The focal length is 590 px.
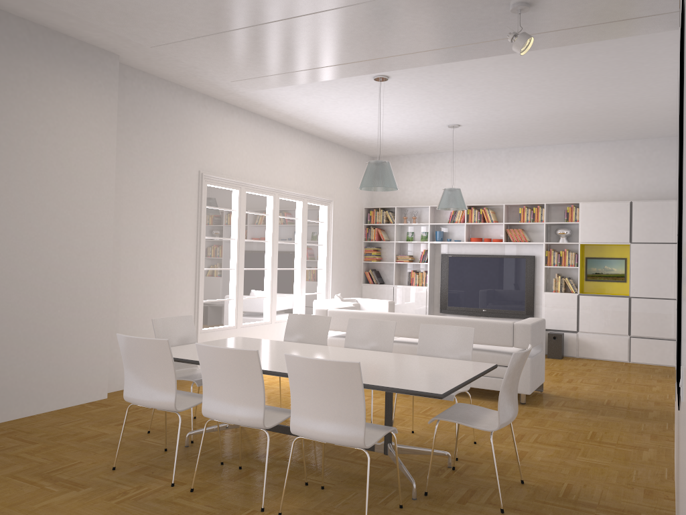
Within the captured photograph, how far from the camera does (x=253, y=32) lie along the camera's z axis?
16.2 feet

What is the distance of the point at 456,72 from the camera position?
21.0 feet

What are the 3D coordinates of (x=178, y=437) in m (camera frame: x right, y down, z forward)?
(-1.06, 1.24, 3.82)

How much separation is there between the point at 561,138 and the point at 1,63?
25.7 feet

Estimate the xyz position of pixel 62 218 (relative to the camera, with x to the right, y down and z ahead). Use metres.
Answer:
(-2.62, -0.25, 5.55)

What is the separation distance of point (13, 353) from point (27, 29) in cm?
283

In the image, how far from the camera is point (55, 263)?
5.49 metres

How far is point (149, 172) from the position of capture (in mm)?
6709

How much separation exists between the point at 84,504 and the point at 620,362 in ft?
26.5

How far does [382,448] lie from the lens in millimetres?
4117

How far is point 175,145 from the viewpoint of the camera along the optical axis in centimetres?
706

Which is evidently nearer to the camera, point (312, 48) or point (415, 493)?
point (415, 493)

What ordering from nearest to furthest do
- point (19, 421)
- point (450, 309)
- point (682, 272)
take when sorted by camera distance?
point (682, 272) < point (19, 421) < point (450, 309)

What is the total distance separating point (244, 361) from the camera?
11.4 feet

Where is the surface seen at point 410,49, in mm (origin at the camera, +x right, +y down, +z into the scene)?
(594, -1721, 5244)

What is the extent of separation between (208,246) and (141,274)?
118cm

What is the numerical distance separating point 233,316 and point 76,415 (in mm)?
2924

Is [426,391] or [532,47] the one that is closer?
[426,391]

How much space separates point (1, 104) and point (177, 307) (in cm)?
297

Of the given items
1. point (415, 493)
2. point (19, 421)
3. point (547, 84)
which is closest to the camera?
point (415, 493)

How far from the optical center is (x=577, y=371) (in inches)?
325

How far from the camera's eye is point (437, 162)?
11093 millimetres
